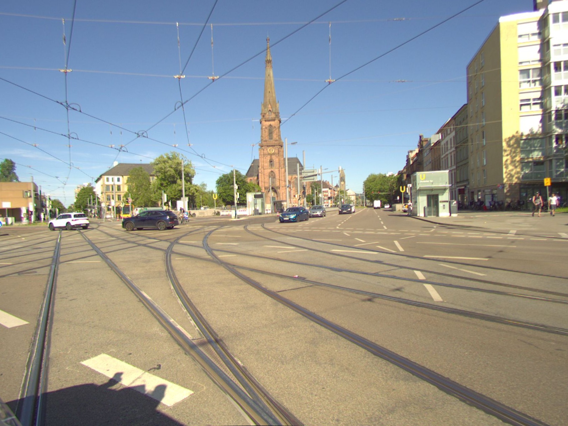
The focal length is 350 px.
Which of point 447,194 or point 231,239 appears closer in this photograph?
point 231,239

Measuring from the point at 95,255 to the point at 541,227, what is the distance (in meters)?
23.8

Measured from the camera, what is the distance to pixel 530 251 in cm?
1132

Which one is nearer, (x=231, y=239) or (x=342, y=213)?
(x=231, y=239)

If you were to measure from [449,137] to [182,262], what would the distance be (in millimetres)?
73986

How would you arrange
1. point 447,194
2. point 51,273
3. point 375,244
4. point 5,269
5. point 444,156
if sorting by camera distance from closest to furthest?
point 51,273 → point 5,269 → point 375,244 → point 447,194 → point 444,156

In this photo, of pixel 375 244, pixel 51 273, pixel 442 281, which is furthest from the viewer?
pixel 375 244

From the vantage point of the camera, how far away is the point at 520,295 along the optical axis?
608 centimetres

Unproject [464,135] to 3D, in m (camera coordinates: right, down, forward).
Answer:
(30.39, -12.70, 61.89)

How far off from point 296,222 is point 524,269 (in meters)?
25.2

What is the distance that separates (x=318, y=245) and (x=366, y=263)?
5287 millimetres

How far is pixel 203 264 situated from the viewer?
407 inches

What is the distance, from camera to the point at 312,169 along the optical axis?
154ft

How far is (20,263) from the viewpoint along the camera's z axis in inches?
447

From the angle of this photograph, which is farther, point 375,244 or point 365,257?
point 375,244

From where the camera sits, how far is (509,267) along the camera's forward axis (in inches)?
344

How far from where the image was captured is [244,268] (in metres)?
9.39

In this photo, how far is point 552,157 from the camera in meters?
42.9

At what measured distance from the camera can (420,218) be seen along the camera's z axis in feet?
115

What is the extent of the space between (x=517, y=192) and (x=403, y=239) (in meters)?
36.7

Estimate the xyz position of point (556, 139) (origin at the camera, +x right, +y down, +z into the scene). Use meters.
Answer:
(32.02, -8.38, 43.95)

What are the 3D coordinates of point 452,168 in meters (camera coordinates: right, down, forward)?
(32.72, -8.55, 71.61)

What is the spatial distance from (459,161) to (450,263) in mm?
64150
